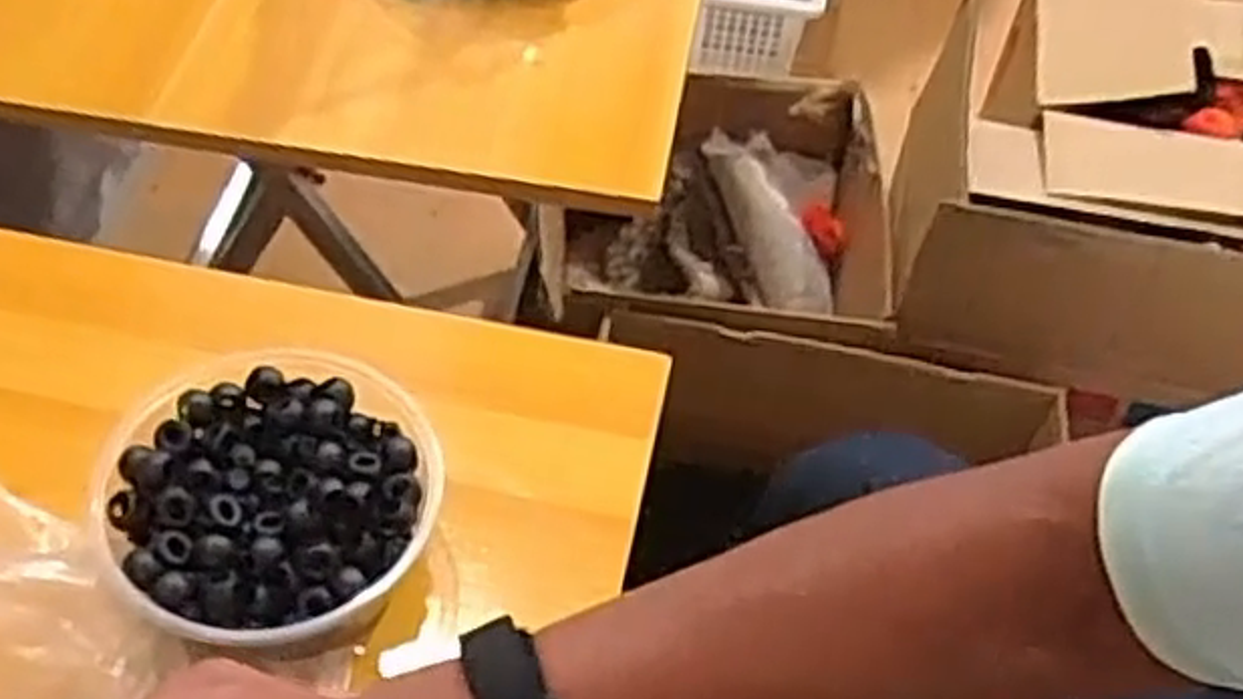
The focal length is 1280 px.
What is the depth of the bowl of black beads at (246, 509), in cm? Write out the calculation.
Edges: (89, 504), (442, 502)
Actual span ≈ 15.4 cm
Span in the image = sqrt((442 - 89)^2 + (504 - 502)^2) = 353 px
Depth = focal length * actual span / span in the image = 1280 * 15.4 / 353 = 55.8 cm
